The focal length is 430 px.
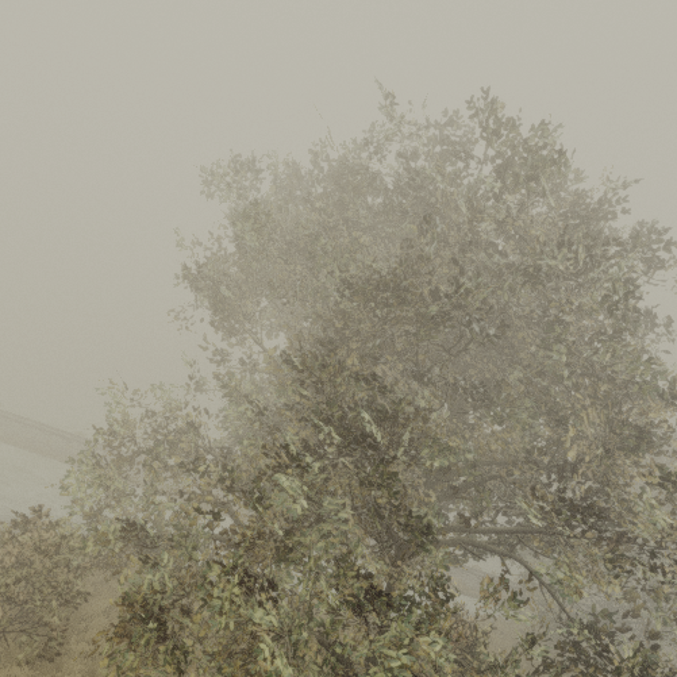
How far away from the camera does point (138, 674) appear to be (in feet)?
24.3

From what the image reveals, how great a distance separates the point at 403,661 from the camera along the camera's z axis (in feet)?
21.4

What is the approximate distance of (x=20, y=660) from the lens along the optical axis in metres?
9.36

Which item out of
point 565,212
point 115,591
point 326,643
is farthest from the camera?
point 115,591

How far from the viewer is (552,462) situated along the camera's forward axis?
9.59 metres

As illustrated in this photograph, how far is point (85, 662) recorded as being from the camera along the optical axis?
10445 millimetres

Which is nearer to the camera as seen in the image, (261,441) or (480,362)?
(261,441)

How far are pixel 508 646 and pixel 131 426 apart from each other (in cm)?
2103

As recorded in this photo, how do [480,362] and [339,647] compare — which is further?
[480,362]

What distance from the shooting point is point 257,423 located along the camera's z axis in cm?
1337

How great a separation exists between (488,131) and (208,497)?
849cm

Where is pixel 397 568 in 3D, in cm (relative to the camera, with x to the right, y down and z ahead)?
(114, 436, 800)

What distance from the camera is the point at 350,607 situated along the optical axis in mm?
7430

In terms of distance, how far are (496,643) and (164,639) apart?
19869 millimetres

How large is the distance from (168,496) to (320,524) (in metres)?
4.51

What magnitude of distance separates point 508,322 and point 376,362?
3.31 metres

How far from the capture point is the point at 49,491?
21.7m

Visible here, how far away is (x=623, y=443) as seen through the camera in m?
8.96

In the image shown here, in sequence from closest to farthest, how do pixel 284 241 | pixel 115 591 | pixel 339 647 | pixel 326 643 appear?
pixel 339 647 < pixel 326 643 < pixel 284 241 < pixel 115 591

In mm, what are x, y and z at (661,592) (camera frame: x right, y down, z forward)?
(5616, 4406, 7217)

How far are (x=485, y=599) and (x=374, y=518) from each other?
93.8 inches

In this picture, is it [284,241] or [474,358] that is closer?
[474,358]
